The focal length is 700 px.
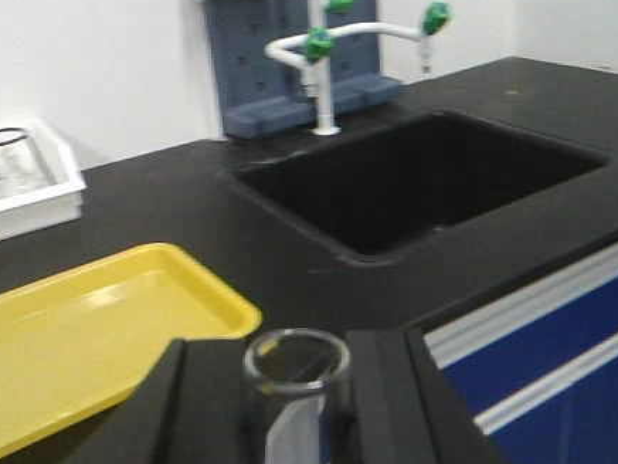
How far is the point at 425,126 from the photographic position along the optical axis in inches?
55.59

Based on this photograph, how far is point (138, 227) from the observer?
40.49 inches

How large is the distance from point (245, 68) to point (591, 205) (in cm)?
69.5

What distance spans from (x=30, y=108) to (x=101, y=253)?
0.380 metres

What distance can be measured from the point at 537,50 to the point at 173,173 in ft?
3.311

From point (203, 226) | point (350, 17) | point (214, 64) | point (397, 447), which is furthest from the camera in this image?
point (350, 17)

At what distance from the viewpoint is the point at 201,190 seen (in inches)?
44.98

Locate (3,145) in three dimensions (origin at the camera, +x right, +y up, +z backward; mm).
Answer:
(-460, 130, -1041)

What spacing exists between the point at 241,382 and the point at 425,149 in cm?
136.0

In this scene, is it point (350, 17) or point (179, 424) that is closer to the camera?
point (179, 424)

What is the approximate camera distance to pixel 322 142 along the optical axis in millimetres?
1311

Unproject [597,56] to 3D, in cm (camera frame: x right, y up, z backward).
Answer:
(65.1, 39.8, -159.3)

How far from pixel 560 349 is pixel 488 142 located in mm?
475

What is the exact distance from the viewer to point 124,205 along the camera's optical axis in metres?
1.110

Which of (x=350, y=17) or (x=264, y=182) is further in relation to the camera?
(x=350, y=17)

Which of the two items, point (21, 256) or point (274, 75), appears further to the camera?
point (274, 75)

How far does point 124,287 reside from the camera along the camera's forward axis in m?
0.877

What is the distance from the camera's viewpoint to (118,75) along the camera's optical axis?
4.106ft

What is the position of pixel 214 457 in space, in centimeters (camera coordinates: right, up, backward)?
(-1.2, -3.0, -9.3)

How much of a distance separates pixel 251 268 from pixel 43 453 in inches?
13.77

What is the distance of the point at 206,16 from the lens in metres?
1.283

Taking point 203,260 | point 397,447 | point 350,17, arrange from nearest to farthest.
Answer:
point 397,447 < point 203,260 < point 350,17

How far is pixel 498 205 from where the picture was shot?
1.357m
